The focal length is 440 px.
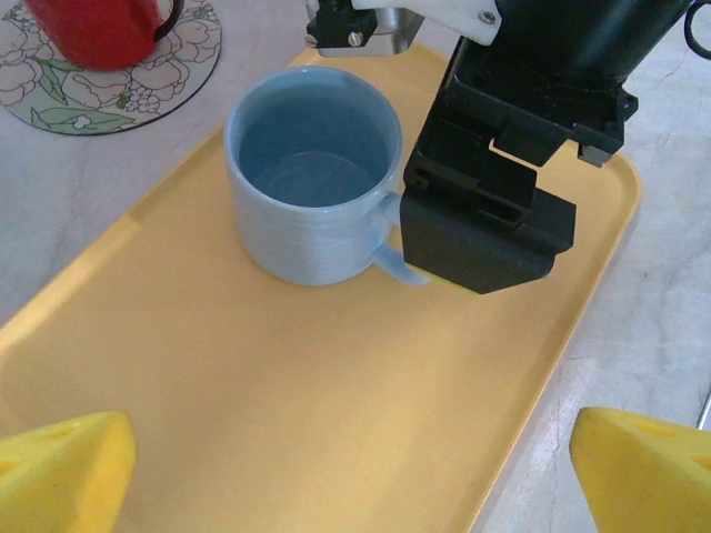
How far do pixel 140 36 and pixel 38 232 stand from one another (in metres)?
0.161

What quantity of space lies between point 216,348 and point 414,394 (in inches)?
4.72

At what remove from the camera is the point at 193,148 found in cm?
31.5

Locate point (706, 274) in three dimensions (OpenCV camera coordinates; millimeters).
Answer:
(246, 5, 297)

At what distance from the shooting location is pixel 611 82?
147 millimetres

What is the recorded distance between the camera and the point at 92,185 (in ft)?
0.979

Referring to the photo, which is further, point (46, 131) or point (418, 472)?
point (46, 131)

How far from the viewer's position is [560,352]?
0.857ft

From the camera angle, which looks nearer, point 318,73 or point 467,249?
point 467,249

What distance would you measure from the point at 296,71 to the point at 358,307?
0.456 ft

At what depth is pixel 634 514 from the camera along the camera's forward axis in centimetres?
7.4

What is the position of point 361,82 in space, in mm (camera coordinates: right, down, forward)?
(7, -99, 232)

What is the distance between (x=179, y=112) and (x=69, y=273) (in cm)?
14.3

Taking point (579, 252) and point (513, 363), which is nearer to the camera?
point (513, 363)

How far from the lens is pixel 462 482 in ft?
0.774

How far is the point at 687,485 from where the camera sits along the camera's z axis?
63 millimetres

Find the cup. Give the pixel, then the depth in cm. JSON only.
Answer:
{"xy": [314, 178], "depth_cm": 29.7}

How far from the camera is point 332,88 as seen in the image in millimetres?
239
